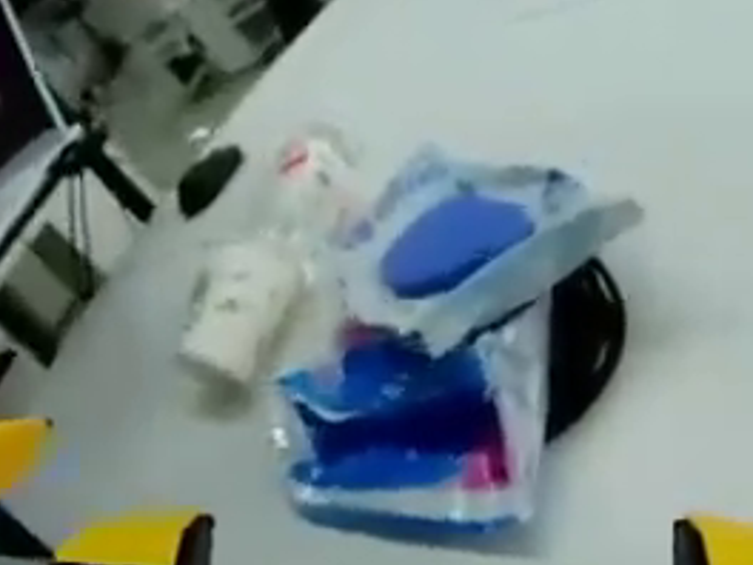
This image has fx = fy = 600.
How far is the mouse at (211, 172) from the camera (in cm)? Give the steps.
Physical size ≈ 8.4 cm
Endpoints: (180, 204), (235, 149)
Size in pixels = √((235 - 180)² + (204 - 149)²) = 78 px
Depth = focal length · physical size / size in pixels = 600 · 8.4 / 78 = 64.6 cm
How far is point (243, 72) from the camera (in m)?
3.965
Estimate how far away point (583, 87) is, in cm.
41.7
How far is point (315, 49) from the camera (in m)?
0.847
